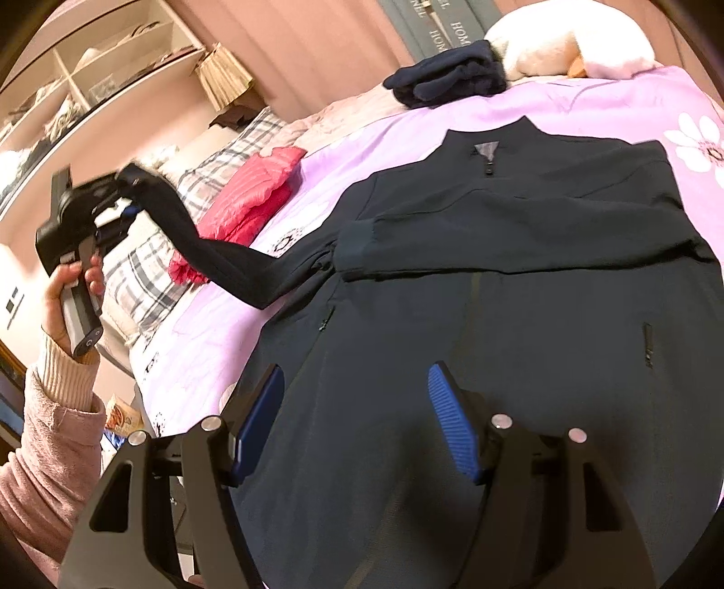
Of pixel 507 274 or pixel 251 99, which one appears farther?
pixel 251 99

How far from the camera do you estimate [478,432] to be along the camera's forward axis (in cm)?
7.1

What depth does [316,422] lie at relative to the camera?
0.238 metres

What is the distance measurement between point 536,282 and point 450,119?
0.489 meters

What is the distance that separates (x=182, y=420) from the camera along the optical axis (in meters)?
0.381

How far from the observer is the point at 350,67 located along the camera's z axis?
109.6 cm

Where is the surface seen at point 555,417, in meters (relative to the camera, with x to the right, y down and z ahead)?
(0.128, 0.078, 0.136)

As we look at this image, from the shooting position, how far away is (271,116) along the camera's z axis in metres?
1.248

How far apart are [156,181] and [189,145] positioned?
4.574 feet

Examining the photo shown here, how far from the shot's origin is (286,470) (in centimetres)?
21.6

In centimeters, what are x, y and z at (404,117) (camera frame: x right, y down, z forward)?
(11.7, -45.2, 59.1)

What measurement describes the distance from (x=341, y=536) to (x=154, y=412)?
1.812ft

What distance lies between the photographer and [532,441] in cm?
6.2

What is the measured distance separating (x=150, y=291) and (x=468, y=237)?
1035 mm

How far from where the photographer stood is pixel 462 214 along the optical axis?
315mm

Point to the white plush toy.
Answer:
[566,45]

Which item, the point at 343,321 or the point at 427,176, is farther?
the point at 427,176
